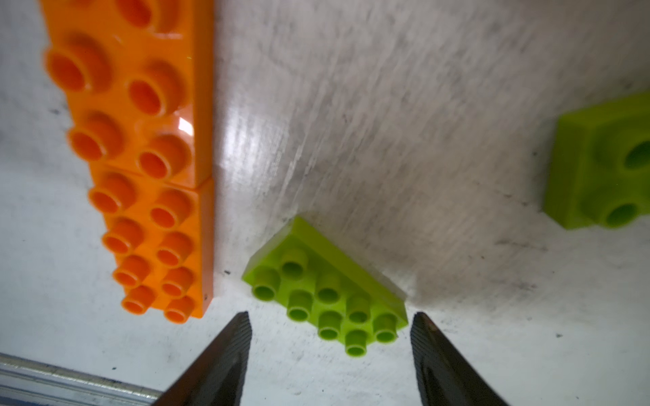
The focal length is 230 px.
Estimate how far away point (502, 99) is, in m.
0.06
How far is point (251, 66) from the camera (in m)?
0.06
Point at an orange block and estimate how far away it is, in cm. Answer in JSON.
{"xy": [129, 52], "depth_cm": 5.1}
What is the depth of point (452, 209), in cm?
8.2
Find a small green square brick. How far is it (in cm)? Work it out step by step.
Pixel: (299, 272)
Edge pixels: (304, 321), (353, 262)
Size in the image = √((353 - 304)² + (321 - 262)²) = 77 px
Actual size ≈ 2.9 cm
Distance from the camera = focal length · actual size / size in the image = 230 · 2.9 / 77 = 8.7 cm
